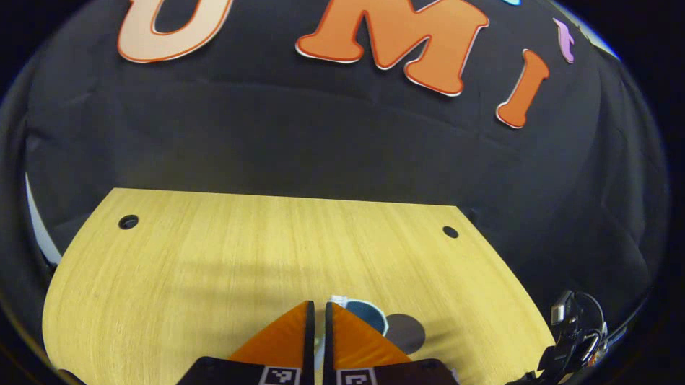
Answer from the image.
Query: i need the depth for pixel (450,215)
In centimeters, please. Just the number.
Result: 70.5
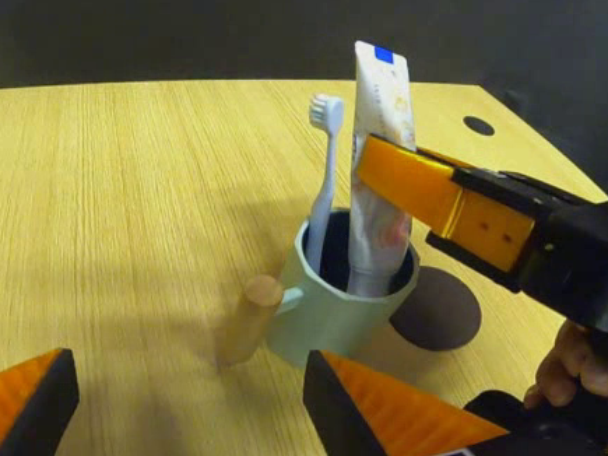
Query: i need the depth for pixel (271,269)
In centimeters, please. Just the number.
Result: 37.7
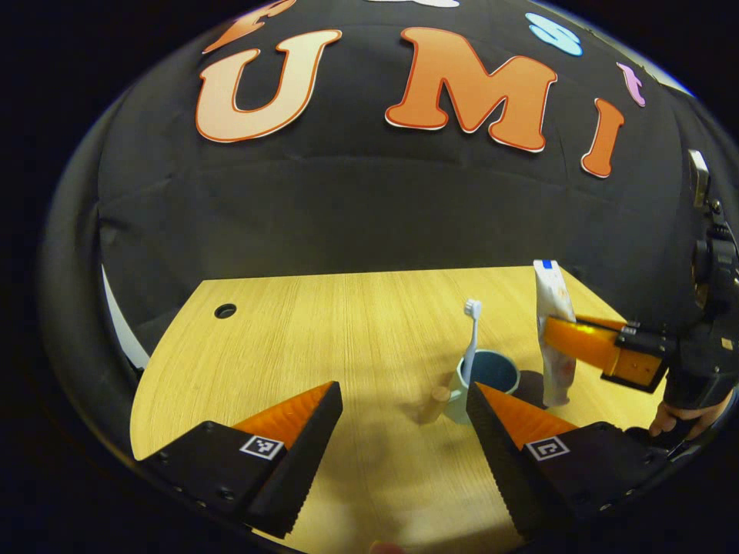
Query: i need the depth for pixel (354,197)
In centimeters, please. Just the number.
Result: 48.0
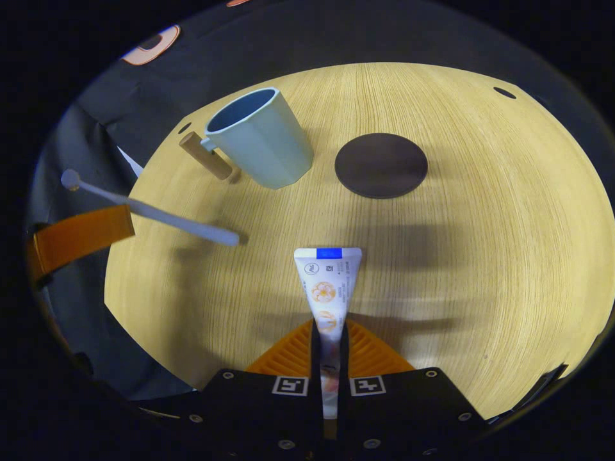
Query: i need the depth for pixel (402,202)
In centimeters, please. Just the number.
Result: 17.8
